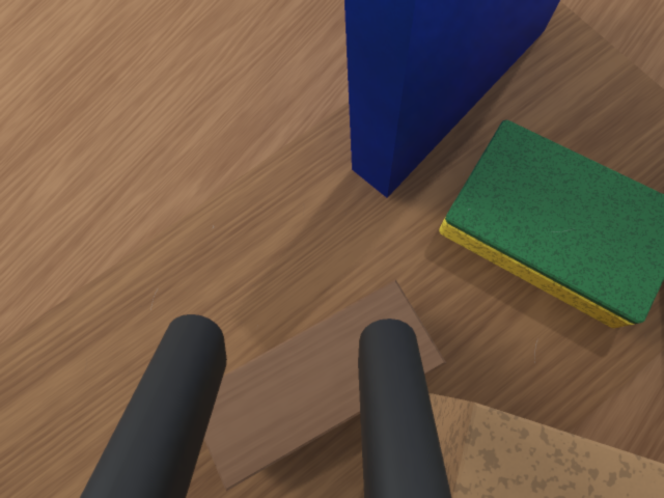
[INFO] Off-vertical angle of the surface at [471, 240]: 1 degree
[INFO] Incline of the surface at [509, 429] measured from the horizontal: 0 degrees
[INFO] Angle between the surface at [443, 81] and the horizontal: 90 degrees
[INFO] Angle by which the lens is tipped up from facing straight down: 16 degrees
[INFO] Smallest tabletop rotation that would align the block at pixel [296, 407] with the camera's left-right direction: 29 degrees
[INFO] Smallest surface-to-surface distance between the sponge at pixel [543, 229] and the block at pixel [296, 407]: 5.0 cm
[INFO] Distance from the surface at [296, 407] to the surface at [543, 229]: 15.8 cm
